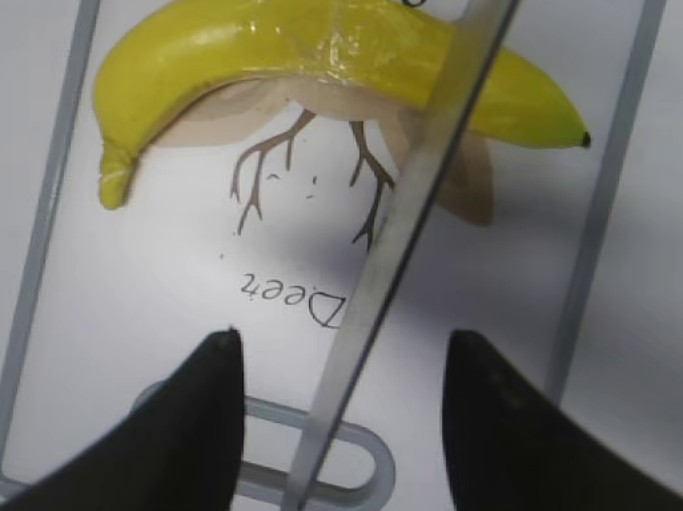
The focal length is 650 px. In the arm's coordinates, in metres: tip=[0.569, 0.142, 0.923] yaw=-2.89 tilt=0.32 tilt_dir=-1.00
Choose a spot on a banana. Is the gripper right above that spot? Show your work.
Banana: pixel (288, 40)
Where the gripper would land: (373, 274)
Offset right in the picture ≈ -0.029 m
Offset up in the picture ≈ 0.083 m
Picture right, in the arm's axes = (cos(yaw), sin(yaw)) = (cos(-2.89), sin(-2.89)) = (-0.969, -0.249)
Picture up, in the arm's axes = (-sin(yaw), cos(yaw)) = (0.249, -0.969)
Move = offset right × picture right + offset up × picture up = -0.029 × (-0.969, -0.249) + 0.083 × (0.249, -0.969) = (0.049, -0.073) m
Target = tip + move = (0.569, 0.142) + (0.049, -0.073) = (0.618, 0.069) m
Length of the move = √(0.049² + (-0.073)²) = 0.088 m
Lined up (within 0.02 m)? 0.088 ≥ 0.02, so no
